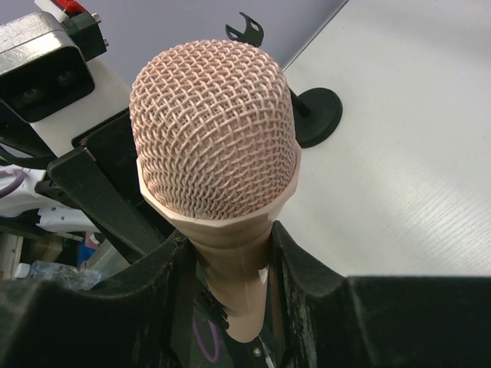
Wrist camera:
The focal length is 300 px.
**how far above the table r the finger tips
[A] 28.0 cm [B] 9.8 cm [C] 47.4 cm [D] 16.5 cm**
[A] 28.0 cm

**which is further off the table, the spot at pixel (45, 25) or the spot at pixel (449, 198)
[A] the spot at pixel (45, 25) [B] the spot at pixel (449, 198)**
[A] the spot at pixel (45, 25)

